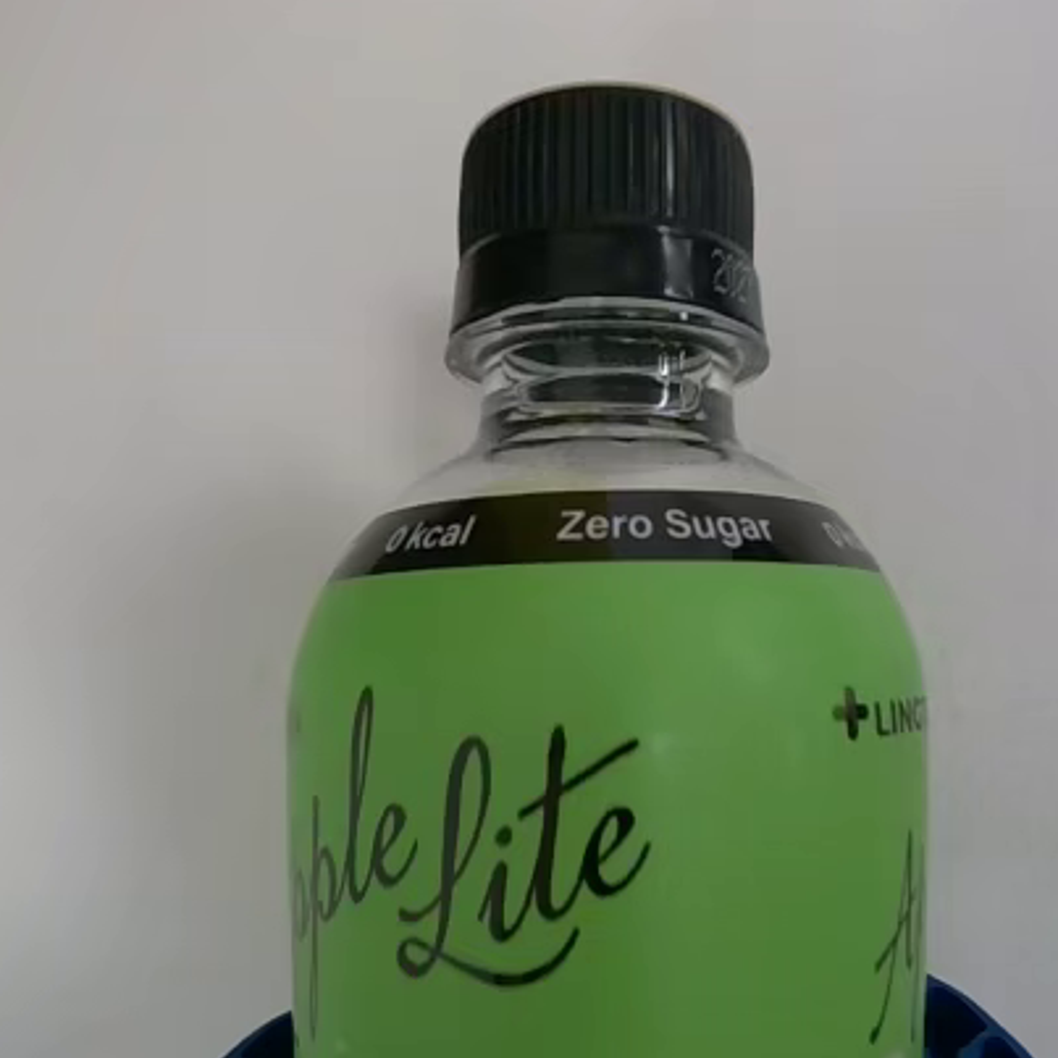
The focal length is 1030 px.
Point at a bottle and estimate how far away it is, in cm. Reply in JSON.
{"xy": [607, 815], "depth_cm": 7.7}
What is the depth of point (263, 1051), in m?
0.108
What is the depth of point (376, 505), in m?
0.143
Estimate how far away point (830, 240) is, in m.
0.143
